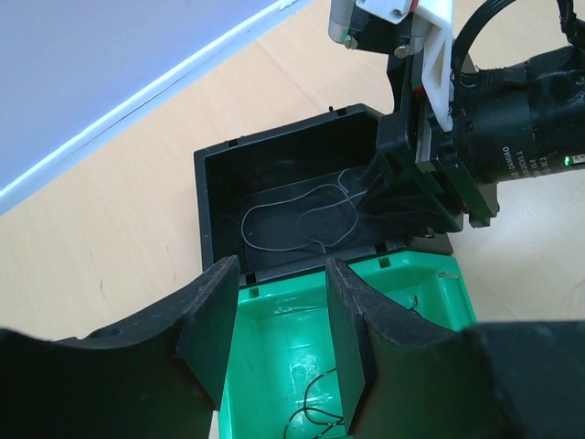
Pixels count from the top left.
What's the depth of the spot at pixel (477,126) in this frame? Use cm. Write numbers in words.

Seventeen centimetres

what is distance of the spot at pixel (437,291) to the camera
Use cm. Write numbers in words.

Twenty-five centimetres

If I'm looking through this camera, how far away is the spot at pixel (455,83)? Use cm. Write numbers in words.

Seventeen centimetres

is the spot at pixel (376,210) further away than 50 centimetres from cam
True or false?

False

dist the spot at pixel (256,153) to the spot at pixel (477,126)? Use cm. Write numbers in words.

Seventeen centimetres

